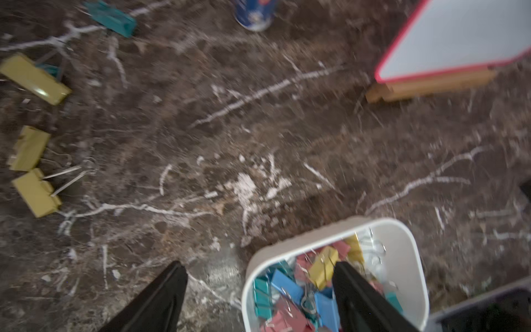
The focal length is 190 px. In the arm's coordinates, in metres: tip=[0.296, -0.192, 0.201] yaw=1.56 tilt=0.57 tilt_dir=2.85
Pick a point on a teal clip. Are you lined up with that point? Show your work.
Teal clip: at (112, 18)
Spot straight below the gripper: (237, 211)
Offset right in the image ≈ -0.171 m
Offset up in the image ≈ 0.247 m
Image right, in the arm's axes = (cos(yaw), sin(yaw)) = (cos(1.56), sin(1.56)) = (0.011, 1.000)
Image up, in the arm's axes = (-sin(yaw), cos(yaw)) = (-1.000, 0.011)
Move = offset right * image right + offset up * image up = -0.171 * (0.011, 1.000) + 0.247 * (-1.000, 0.011) = (-0.249, -0.168) m
Target = tip + move = (0.296, -0.192) + (-0.249, -0.168) = (0.047, -0.360) m
Distance to move = sqrt((-0.249)^2 + (-0.168)^2) = 0.300 m
Lined up (within 0.02 m)? 0.300 >= 0.02, so no
